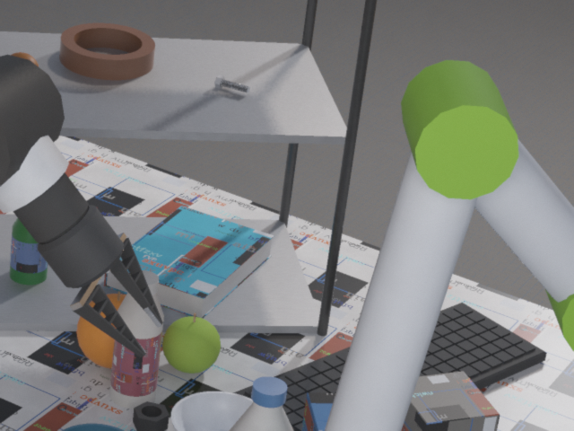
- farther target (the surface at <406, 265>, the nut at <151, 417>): the nut at <151, 417>
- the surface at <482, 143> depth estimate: 128 cm
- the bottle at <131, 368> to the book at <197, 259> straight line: 27 cm
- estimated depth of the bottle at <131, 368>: 192 cm
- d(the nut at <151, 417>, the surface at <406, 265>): 66 cm
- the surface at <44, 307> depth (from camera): 209 cm
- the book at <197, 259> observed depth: 217 cm
